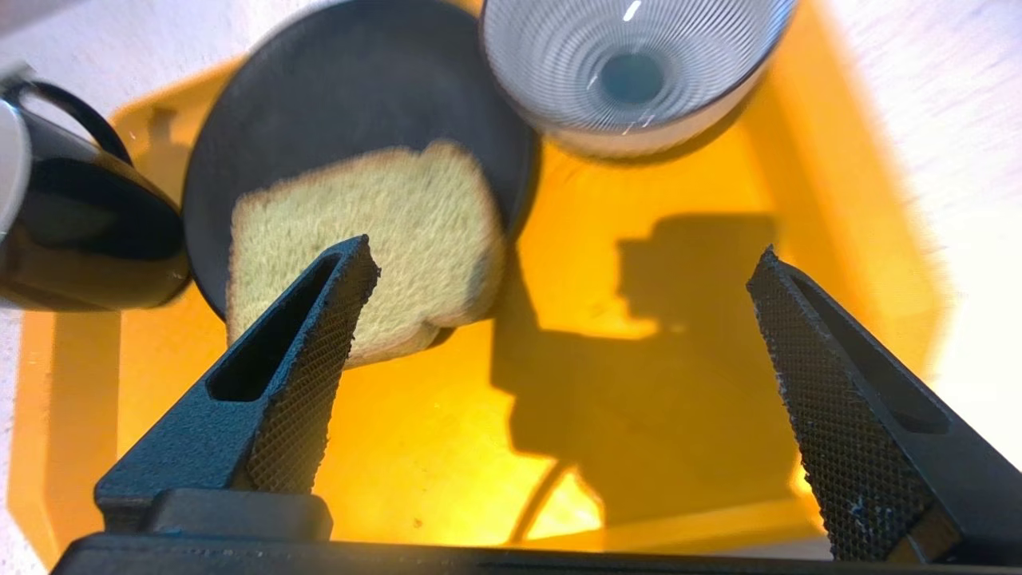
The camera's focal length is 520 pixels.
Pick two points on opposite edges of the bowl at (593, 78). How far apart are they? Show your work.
Actual size ≈ 9.4 cm
Edge pixels: (496, 78), (758, 78)
Apparent size = 758 − 496 = 262 px
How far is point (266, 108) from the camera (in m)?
0.285
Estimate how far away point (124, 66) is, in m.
0.352
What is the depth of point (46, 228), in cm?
21.4
